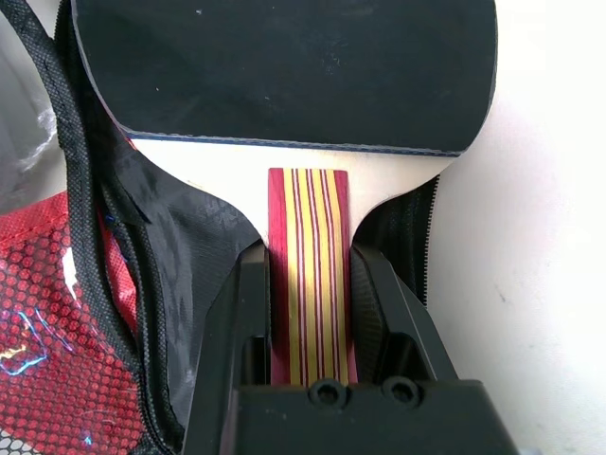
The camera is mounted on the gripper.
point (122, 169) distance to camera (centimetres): 16.9
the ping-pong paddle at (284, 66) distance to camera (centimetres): 12.3
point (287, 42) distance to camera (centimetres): 12.4
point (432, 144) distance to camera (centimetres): 12.7
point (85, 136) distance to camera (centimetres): 16.0
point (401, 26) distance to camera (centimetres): 12.9
